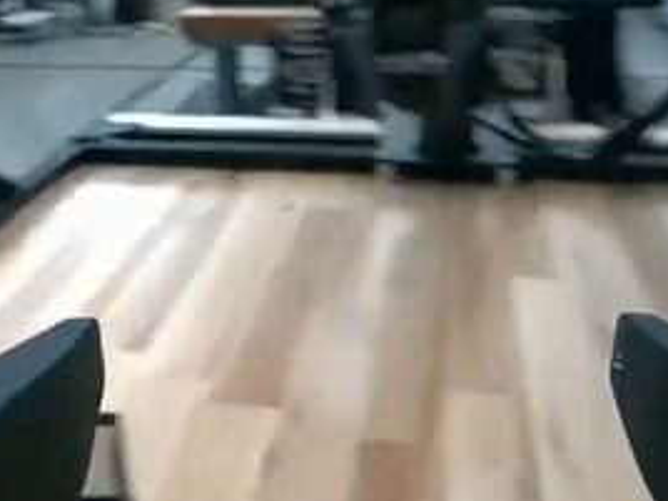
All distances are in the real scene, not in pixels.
Question: How far is it from the spot at <280, 454> over to the spot at <238, 317>? A rough figure will do. Reply in plain English.
Answer: The segment joining the spot at <280, 454> and the spot at <238, 317> has a length of 0.14 metres.

Question: Which is further into the scene, the spot at <220, 85> or the spot at <537, 385>? Reply in plain English.
Answer: Between the spot at <220, 85> and the spot at <537, 385>, the one lying at greater depth is the spot at <220, 85>.

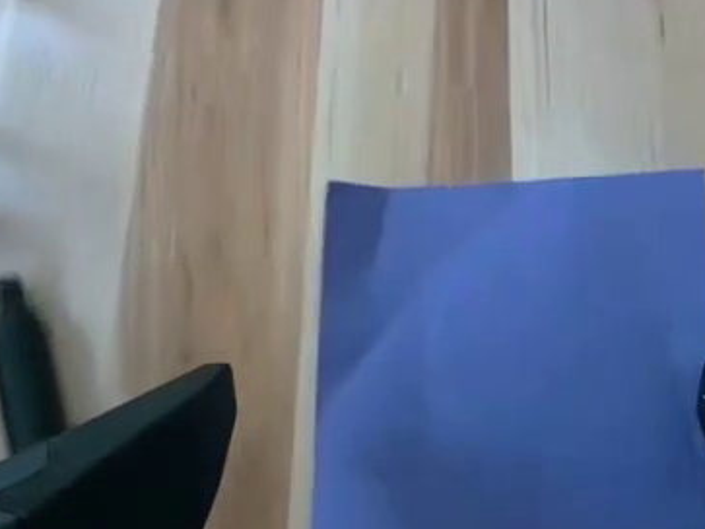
Question: How far is it from the spot at <247, 10> over to the spot at <669, 224>? A rough figure will do. Reply in plain English.
Answer: The segment joining the spot at <247, 10> and the spot at <669, 224> has a length of 0.11 metres.

Question: Which is further into the scene, the spot at <669, 224> or the spot at <235, 325>? Reply in plain English.
Answer: Between the spot at <669, 224> and the spot at <235, 325>, the one lying at greater depth is the spot at <235, 325>.

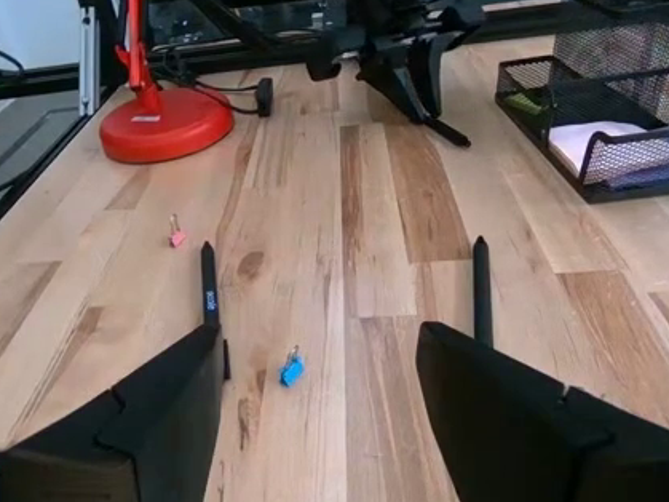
Question: How far is it from the spot at <323, 450> over to the spot at <406, 438>? A rough figure will do. Reply in plain English.
Answer: The segment joining the spot at <323, 450> and the spot at <406, 438> has a length of 0.04 metres.

Question: Which is further into the scene, the spot at <356, 215> or the spot at <484, 370>? Reply in plain English.
Answer: Between the spot at <356, 215> and the spot at <484, 370>, the one lying at greater depth is the spot at <356, 215>.

